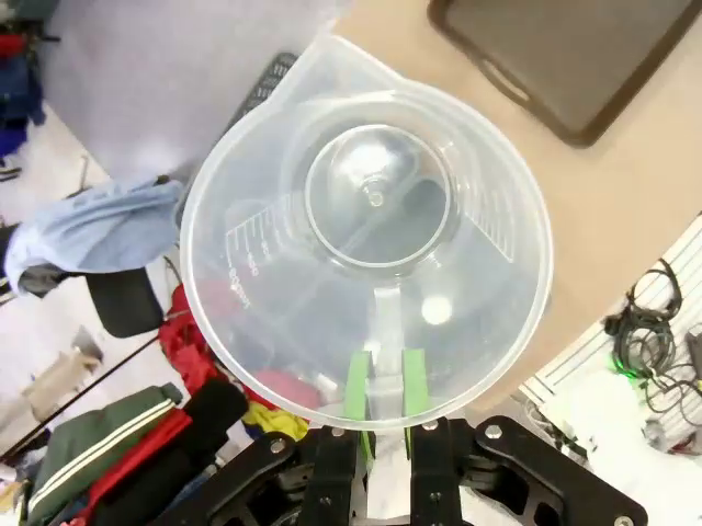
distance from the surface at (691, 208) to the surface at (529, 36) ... 14.1 in.
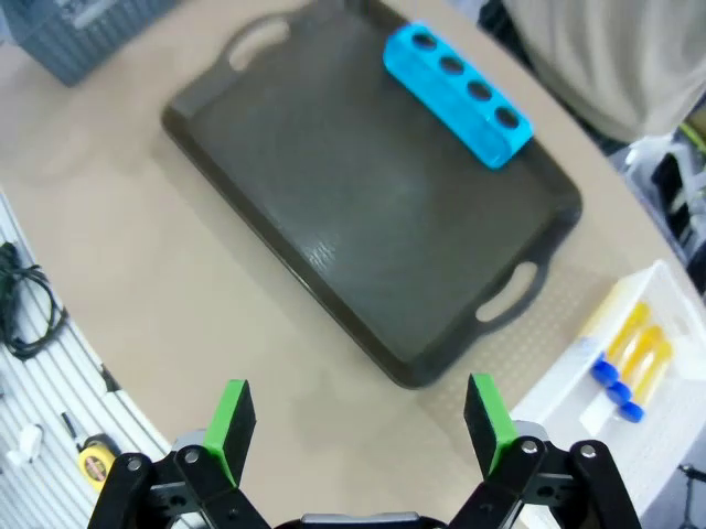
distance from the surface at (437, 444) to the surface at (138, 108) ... 19.5 in.
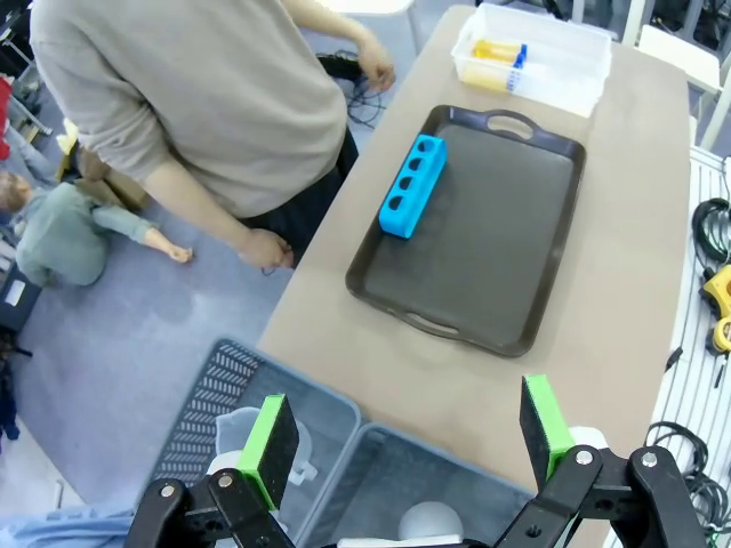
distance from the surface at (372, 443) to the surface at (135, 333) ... 68.6 in.
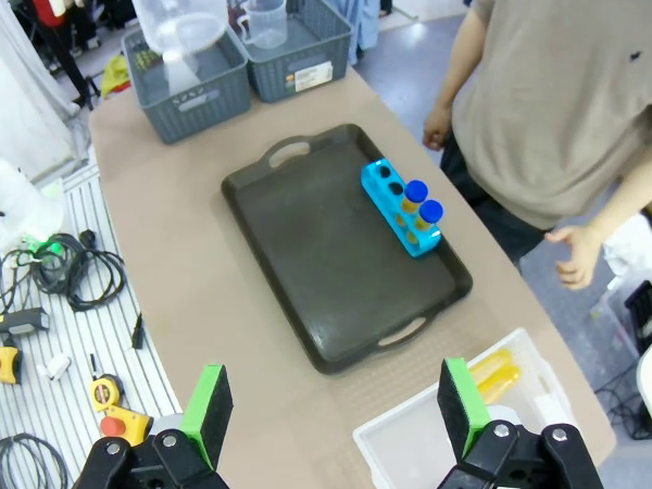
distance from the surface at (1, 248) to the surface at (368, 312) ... 34.1 in.
